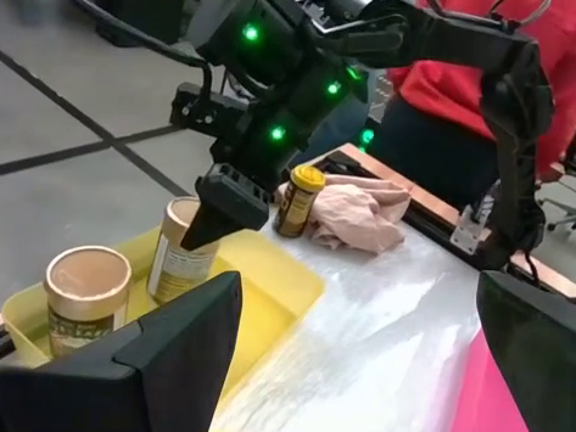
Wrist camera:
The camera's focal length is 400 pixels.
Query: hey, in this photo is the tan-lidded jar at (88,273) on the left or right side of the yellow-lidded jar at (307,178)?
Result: Left.
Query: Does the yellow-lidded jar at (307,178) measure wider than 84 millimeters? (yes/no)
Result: No.
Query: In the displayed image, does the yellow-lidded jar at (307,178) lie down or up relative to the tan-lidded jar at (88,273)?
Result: Up.
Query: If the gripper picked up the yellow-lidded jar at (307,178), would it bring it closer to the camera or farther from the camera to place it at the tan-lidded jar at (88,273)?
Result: Closer.
